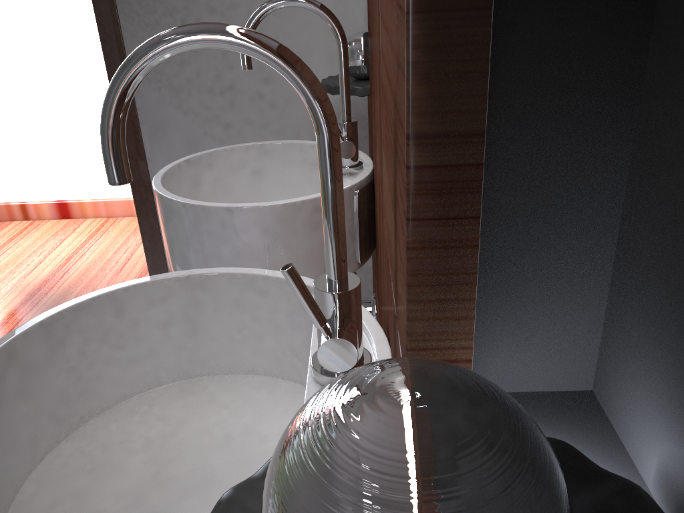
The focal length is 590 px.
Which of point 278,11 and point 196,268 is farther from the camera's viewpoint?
point 278,11

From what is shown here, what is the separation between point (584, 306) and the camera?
0.34 m

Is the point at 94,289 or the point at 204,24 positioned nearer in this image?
the point at 204,24

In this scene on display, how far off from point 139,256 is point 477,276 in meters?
2.75

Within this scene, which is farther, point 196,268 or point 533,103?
point 196,268

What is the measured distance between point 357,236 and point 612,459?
0.76 metres

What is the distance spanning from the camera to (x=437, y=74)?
0.94 ft

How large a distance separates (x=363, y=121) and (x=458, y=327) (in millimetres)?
1272

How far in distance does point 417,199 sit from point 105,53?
56.1 inches

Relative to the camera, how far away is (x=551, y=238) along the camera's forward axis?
0.33 meters

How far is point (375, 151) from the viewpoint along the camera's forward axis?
0.90 meters

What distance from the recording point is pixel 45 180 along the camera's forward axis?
3.31 metres

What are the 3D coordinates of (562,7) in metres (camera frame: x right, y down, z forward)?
(0.10, -0.12, 0.28)

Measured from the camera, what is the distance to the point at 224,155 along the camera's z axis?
4.21 ft

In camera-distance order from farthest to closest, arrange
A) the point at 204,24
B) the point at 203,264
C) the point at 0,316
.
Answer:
the point at 0,316 > the point at 203,264 > the point at 204,24

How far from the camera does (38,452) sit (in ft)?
2.17

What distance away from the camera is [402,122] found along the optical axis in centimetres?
32

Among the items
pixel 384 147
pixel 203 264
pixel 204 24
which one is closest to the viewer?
pixel 204 24

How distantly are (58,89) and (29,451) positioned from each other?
2.91 metres

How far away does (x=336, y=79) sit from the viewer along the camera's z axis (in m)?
1.36

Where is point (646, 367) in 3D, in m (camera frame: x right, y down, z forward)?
(0.15, 0.06, 0.30)

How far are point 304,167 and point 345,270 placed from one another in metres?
0.84

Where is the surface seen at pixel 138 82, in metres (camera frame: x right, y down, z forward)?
(-0.15, -0.13, 0.44)
